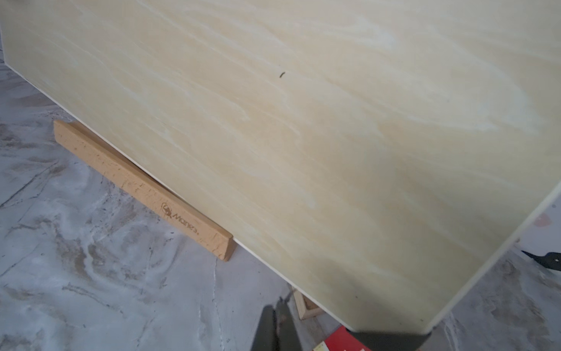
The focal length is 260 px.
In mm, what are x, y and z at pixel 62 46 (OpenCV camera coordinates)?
(-182, -100, 210)

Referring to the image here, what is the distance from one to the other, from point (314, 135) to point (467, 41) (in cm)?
7.0

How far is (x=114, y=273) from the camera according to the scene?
8.39 inches

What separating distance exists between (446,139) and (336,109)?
49 millimetres

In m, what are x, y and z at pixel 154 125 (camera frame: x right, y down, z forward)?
(-0.093, -0.034, 0.187)

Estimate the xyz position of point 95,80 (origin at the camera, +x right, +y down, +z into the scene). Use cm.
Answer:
(-14.9, -7.1, 20.3)

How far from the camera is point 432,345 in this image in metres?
0.214

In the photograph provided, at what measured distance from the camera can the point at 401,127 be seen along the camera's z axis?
117 mm

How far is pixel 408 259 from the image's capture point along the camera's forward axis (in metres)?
0.132

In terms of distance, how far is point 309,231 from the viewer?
151mm

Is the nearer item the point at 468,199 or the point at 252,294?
the point at 468,199

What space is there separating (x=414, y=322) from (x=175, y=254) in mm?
188

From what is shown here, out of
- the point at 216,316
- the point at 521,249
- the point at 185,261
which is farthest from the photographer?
the point at 521,249

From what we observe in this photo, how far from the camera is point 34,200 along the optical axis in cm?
24.1

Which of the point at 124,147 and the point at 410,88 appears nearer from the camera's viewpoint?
the point at 410,88

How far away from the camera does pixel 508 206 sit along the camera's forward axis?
10.8cm

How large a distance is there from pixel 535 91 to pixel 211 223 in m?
0.179

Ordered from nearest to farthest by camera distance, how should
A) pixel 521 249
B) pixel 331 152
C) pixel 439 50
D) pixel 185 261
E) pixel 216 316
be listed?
pixel 439 50
pixel 331 152
pixel 216 316
pixel 185 261
pixel 521 249

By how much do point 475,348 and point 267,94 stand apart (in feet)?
0.829

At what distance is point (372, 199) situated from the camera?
13.2 cm

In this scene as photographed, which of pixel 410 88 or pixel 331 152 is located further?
pixel 331 152

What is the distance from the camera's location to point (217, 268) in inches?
8.94

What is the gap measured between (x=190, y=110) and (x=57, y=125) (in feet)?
0.497
